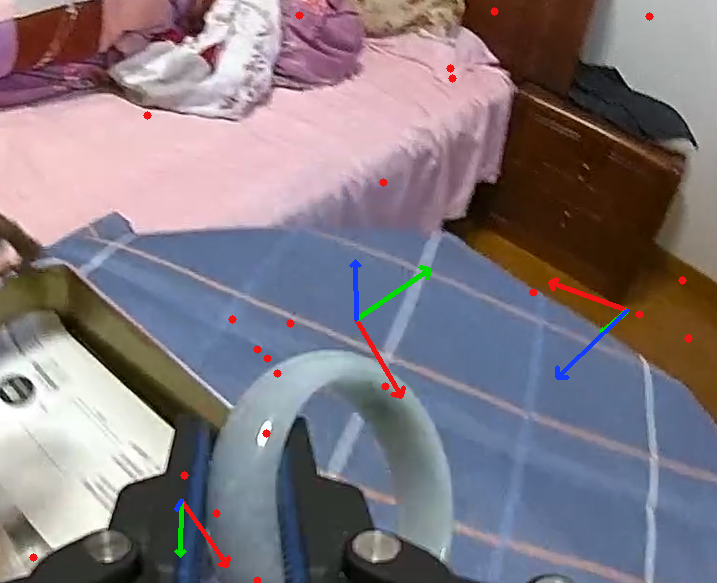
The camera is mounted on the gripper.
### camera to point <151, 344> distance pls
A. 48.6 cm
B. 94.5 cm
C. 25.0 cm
C

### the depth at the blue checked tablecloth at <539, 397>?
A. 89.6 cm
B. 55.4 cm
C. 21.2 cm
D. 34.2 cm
D

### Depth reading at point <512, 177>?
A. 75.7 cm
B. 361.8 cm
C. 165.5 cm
C

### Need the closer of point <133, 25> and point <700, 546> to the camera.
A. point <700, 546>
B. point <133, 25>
A

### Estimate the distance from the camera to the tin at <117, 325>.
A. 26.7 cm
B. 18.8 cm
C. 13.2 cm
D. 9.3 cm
A

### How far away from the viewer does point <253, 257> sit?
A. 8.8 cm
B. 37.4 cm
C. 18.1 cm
B

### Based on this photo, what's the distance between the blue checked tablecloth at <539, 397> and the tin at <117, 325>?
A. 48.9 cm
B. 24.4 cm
B

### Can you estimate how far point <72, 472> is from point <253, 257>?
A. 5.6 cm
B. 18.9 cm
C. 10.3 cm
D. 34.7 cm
B

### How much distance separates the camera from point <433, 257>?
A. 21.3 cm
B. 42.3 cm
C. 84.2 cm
B

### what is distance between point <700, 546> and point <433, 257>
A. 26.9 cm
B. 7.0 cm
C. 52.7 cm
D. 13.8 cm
A

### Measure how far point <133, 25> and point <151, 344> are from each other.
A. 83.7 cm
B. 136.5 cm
A

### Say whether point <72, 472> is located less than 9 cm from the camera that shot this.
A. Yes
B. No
B

